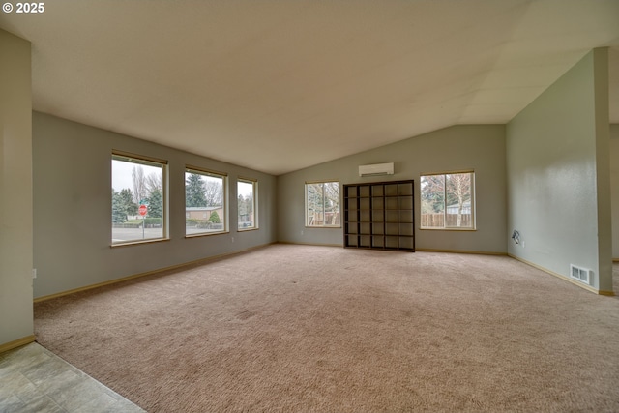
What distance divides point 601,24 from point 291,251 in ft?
19.9

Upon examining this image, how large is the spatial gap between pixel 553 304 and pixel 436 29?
3.30 metres

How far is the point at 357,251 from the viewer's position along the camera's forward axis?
624cm

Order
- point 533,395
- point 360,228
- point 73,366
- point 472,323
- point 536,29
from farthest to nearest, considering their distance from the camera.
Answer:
point 360,228
point 536,29
point 472,323
point 73,366
point 533,395

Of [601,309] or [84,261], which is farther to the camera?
[84,261]

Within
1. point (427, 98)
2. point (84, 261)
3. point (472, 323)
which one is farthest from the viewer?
point (427, 98)

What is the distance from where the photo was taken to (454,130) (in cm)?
596

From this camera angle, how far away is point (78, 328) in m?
2.24

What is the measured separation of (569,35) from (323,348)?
437cm

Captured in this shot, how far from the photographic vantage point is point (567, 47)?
3010 millimetres

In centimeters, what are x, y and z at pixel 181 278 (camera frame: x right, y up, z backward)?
(-209, -117, -389)

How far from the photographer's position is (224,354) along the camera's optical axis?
180 centimetres

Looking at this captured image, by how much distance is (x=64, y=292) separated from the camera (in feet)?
10.4

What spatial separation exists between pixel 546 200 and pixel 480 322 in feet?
10.5

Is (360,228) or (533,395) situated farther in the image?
(360,228)

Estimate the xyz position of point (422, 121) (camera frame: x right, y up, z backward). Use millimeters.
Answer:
(2492, 1882, -5262)

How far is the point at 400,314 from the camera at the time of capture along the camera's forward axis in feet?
8.07

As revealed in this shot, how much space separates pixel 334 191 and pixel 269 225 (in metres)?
2.35

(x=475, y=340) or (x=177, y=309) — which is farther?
(x=177, y=309)

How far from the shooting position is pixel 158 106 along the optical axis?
10.3ft

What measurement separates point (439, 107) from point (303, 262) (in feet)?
13.5

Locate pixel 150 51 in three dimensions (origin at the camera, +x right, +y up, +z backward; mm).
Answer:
(-1460, 1420, -2184)

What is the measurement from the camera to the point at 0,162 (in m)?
1.92
